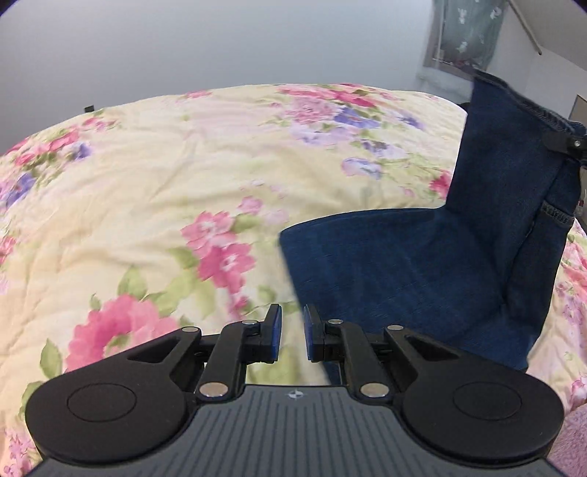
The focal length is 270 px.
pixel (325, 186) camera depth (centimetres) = 40.1
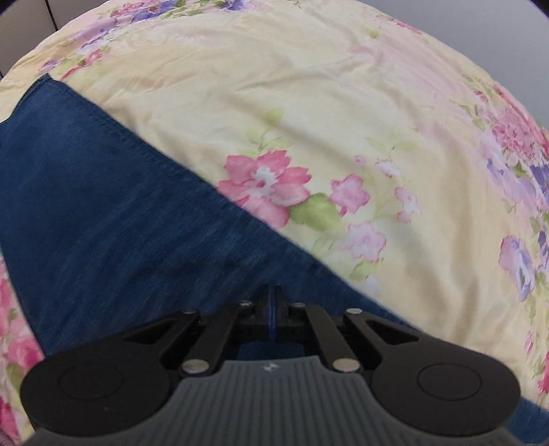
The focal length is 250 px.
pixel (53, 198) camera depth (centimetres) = 17.6
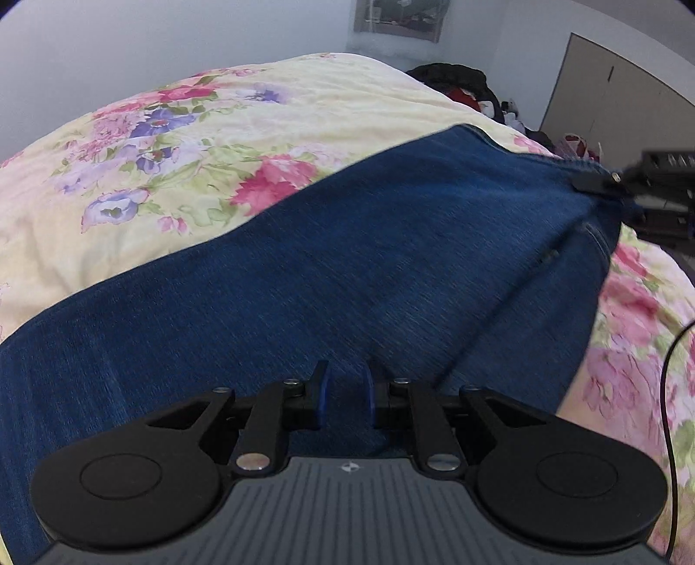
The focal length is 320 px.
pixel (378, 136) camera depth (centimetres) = 36.4
